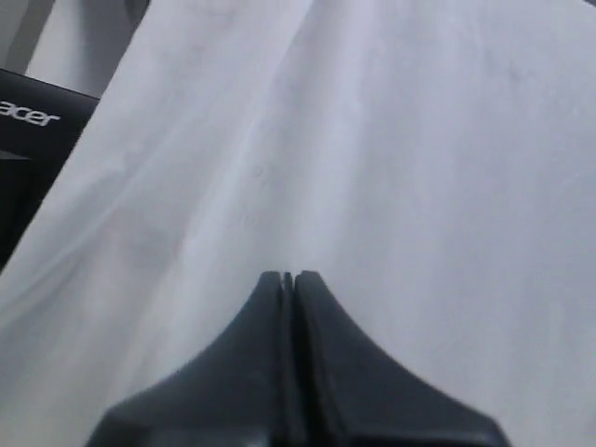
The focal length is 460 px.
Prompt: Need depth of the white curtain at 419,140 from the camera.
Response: About 77.9cm.

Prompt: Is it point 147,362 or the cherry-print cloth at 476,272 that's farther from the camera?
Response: Not in this picture.

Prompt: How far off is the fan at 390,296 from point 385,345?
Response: Not in this picture.

